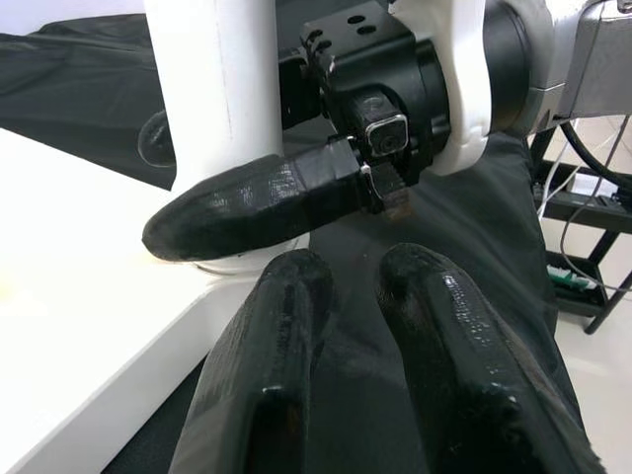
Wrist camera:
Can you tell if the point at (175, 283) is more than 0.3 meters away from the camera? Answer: nope
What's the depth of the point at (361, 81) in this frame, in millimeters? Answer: approx. 117 millimeters
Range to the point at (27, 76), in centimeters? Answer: approx. 39 centimeters
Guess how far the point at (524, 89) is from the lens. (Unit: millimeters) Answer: approx. 128 millimeters
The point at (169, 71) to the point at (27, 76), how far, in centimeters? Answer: approx. 38 centimeters
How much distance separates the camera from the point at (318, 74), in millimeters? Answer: approx. 129 millimeters
